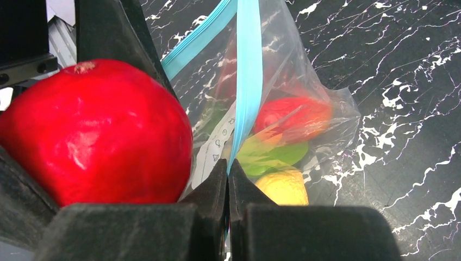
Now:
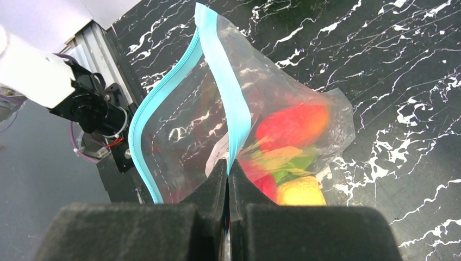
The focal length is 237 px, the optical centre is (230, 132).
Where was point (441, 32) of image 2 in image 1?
[424, 8]
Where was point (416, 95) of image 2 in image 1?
[400, 76]
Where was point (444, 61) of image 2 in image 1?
[428, 38]
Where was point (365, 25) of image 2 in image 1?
[346, 5]
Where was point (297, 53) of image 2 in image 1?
[276, 38]
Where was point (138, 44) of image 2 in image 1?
hidden
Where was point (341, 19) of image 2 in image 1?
[321, 0]
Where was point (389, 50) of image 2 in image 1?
[371, 30]
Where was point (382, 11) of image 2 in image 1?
out of view
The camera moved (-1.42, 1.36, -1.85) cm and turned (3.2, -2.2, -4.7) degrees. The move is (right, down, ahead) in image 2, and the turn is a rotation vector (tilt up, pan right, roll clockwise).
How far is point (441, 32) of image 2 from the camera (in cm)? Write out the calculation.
In image 1: (424, 8)
Lens distortion: small
Corrected for the turn = (424, 8) rotated by (-3.2, 2.2, 4.7) degrees = (444, 37)
Parallax in y = 37 - 32 = 5 px, too small to triangulate
Depth ≈ 34.4 cm
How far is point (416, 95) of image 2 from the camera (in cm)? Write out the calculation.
In image 1: (400, 76)
Lens distortion: small
Corrected for the turn = (400, 76) rotated by (-3.2, 2.2, 4.7) degrees = (416, 103)
Parallax in y = 103 - 95 = 8 px, too small to triangulate
Depth ≈ 32.9 cm
